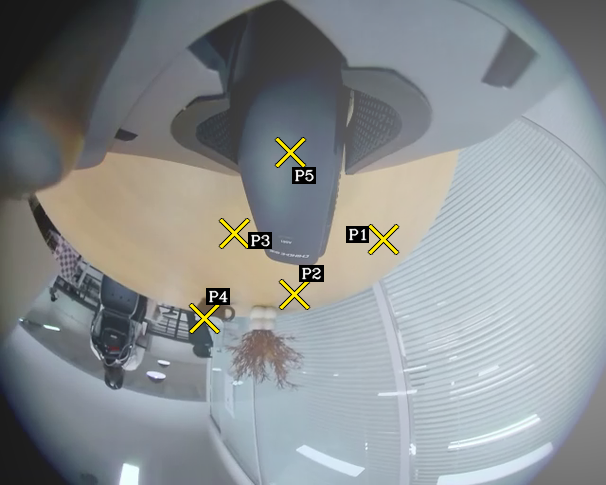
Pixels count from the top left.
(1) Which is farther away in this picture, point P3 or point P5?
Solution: Point P3 is more distant.
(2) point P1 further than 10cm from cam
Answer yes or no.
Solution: Yes
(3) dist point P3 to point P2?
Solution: My estimate is 26.2cm.
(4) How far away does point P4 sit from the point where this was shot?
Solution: Close to 37.0cm.
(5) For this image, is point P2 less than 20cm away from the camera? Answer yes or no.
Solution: No
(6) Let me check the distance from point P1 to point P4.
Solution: Close to 51.9cm.
